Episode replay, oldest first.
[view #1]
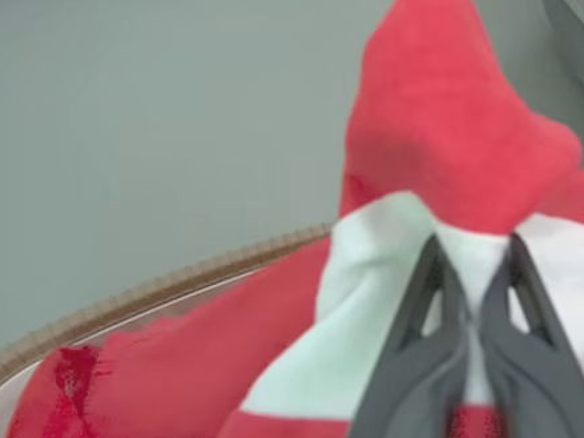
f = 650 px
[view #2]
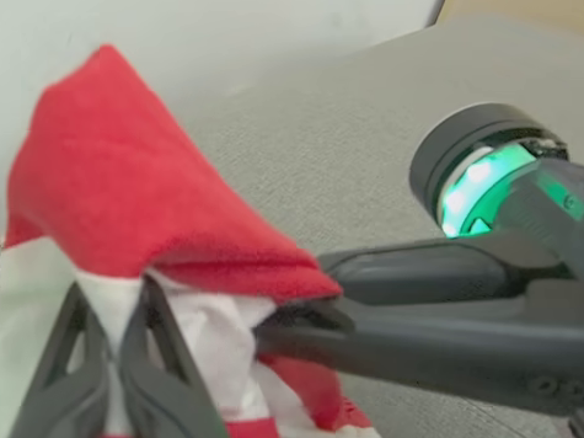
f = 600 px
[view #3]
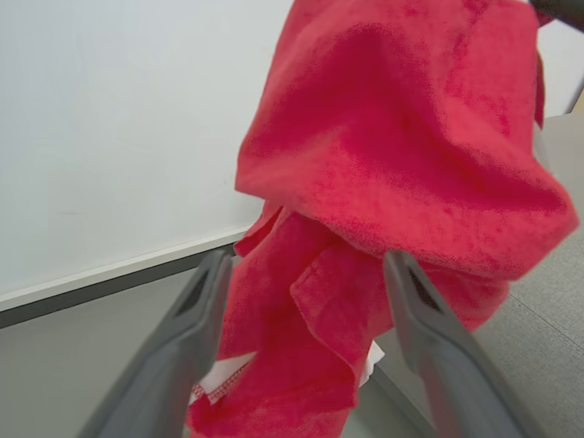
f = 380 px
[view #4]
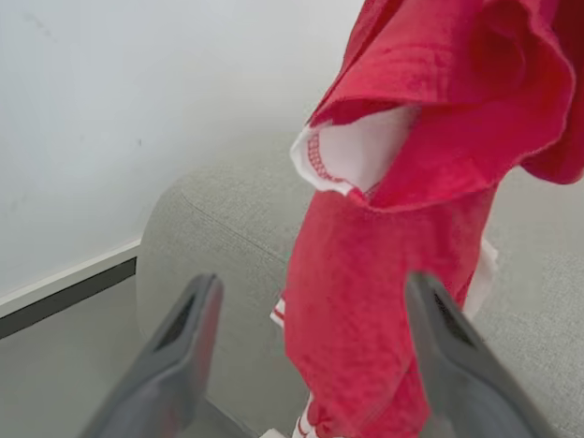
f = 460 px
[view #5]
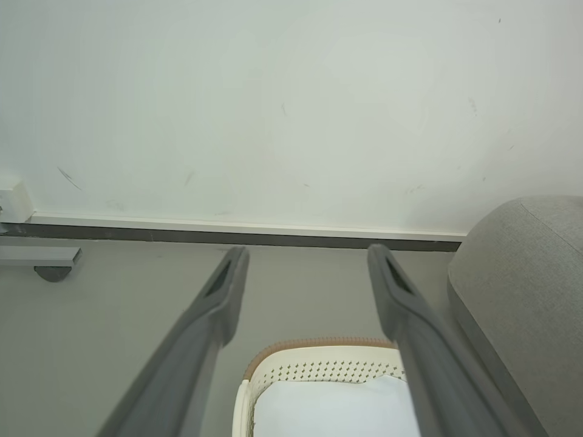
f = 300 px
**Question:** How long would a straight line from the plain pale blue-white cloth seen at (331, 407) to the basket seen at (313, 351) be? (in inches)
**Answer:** 3.9

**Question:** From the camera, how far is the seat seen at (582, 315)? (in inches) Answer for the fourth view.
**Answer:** 15.6

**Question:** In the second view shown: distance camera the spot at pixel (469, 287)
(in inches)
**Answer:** 6.4

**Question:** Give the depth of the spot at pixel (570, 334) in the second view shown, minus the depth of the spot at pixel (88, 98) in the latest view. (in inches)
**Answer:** -18.1

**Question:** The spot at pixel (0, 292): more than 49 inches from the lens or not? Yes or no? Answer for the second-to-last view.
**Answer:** No

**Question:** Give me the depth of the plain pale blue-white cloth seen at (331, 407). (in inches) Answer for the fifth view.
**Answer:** 17.6

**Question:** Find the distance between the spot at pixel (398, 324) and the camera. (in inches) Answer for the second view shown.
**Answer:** 5.6

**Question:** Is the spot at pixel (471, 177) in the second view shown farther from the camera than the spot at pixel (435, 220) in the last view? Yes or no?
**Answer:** No

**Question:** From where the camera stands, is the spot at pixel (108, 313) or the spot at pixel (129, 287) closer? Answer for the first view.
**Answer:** spot at pixel (108, 313)

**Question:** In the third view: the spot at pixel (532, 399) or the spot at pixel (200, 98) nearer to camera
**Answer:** spot at pixel (532, 399)

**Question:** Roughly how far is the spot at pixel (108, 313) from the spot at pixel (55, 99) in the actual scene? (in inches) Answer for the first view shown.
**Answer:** 11.8

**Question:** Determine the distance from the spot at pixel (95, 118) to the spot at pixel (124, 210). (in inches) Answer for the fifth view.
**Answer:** 9.1

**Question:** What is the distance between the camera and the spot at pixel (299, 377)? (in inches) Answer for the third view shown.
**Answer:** 5.9

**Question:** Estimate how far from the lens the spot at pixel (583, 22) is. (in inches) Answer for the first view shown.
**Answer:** 18.2

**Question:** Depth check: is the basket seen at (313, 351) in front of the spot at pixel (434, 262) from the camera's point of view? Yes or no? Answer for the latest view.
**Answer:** Yes

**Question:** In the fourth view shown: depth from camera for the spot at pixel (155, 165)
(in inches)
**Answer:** 31.3

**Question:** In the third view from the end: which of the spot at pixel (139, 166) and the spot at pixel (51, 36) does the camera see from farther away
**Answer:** spot at pixel (139, 166)

